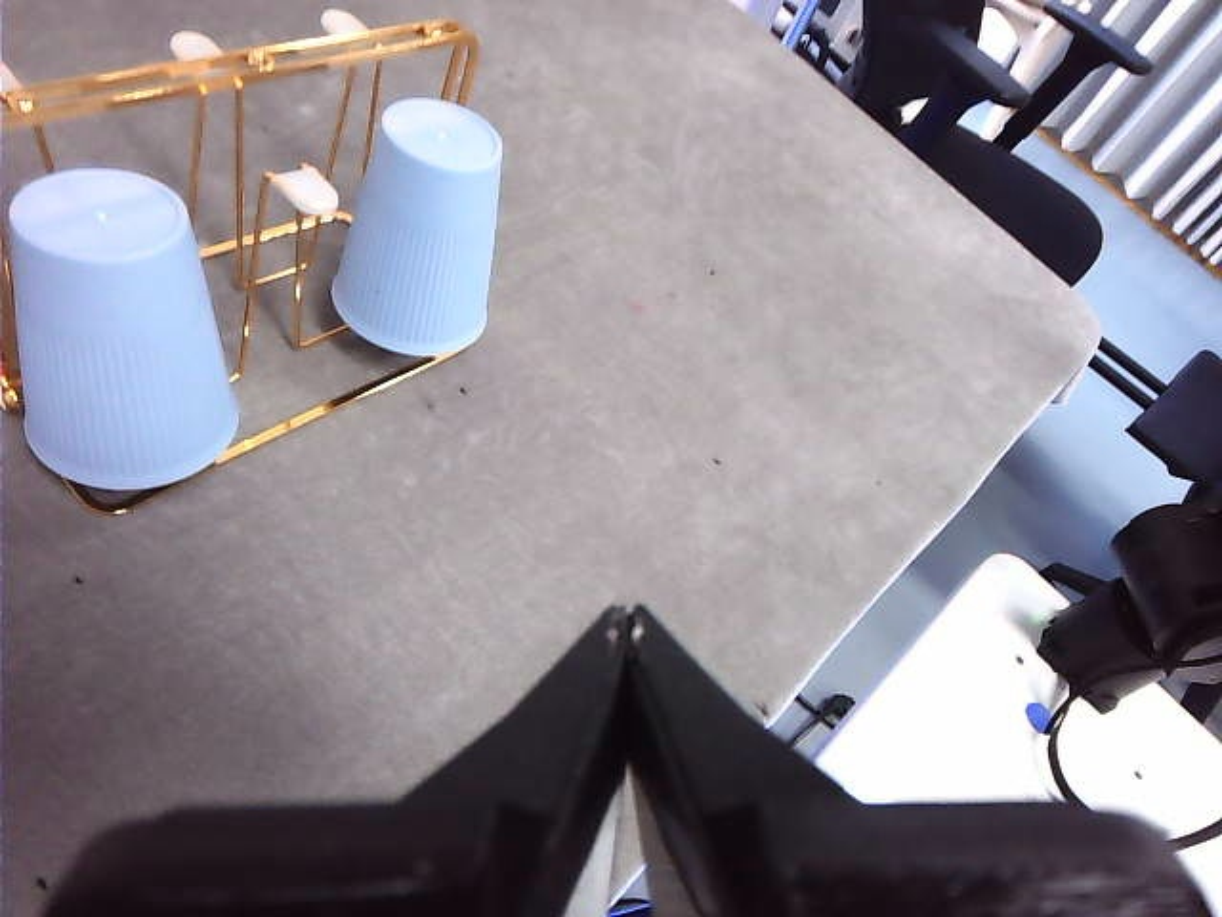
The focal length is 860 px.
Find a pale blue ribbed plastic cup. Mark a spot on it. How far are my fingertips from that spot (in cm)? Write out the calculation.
Where the fingertips would meet: pixel (624, 634), depth ≈ 13.3 cm
Pale blue ribbed plastic cup: pixel (125, 377), depth ≈ 33.5 cm
Ahead = object depth - fingertip depth = 33.5 - 13.3 = 20.2 cm
Right of the fingertips ≈ -19.2 cm
Down from the fingertips ≈ -5.9 cm
Straight-line distance = sqrt(ahead^2 + right^2 + down^2) = sqrt(20.2^2 + (-19.2)^2 + (-5.9)^2) = 28.5 cm
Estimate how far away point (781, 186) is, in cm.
77.2
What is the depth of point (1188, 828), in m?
0.519
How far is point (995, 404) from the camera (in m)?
0.691
